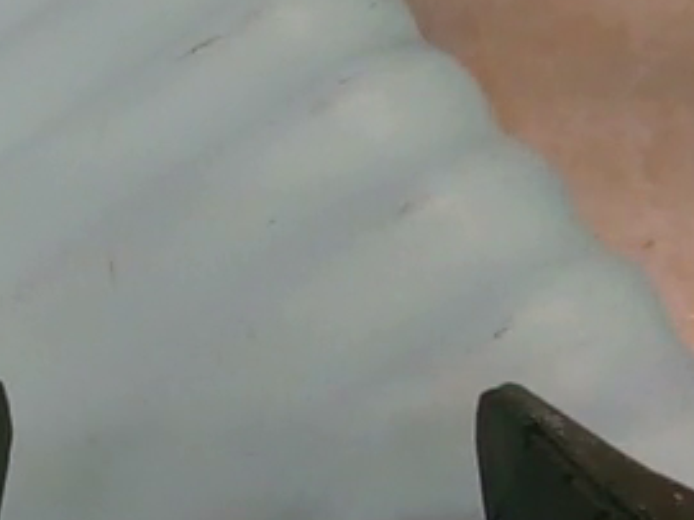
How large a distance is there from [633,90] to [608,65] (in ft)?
0.060

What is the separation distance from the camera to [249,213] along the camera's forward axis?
209mm

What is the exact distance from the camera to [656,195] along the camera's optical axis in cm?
45.7

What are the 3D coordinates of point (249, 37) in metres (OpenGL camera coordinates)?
(-0.022, 0.050, -0.224)

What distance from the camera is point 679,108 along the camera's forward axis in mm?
471

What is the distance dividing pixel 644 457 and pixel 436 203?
0.062 m

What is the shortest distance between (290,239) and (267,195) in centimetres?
1.1

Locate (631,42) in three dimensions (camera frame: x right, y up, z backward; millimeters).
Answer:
(132, 102, -489)

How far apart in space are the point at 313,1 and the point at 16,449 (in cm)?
11.8

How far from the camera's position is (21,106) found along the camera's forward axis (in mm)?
231

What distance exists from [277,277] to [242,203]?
1.9cm

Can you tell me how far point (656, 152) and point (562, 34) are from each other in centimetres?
7.8

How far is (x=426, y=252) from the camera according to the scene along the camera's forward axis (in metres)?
0.201

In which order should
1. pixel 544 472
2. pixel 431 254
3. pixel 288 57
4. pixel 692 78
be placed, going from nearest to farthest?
pixel 544 472 → pixel 431 254 → pixel 288 57 → pixel 692 78

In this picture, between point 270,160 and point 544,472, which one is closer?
point 544,472

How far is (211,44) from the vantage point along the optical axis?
0.742 feet

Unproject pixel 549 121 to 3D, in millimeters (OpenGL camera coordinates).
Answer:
(93, 64, -481)

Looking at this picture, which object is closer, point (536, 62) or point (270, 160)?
point (270, 160)

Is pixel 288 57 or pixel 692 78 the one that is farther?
pixel 692 78

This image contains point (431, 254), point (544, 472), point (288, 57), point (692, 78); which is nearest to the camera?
point (544, 472)

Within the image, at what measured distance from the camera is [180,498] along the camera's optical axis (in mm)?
192

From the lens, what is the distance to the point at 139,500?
0.634 ft

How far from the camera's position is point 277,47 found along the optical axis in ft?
0.730
